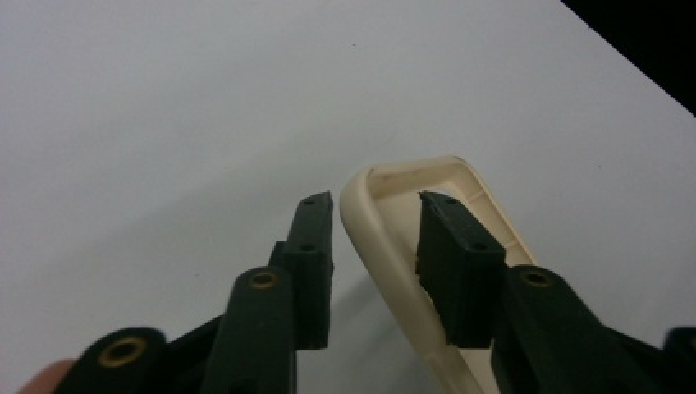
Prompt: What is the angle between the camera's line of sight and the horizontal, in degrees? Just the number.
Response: 65

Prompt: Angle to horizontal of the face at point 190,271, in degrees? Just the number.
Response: 0

